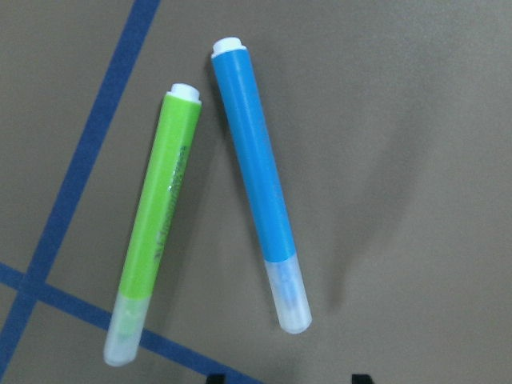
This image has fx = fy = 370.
Physically, the blue pen is about 136 millimeters in length.
Width-wise, the blue pen comes in at 15 millimeters.
The blue pen is at a depth of 150 millimeters.
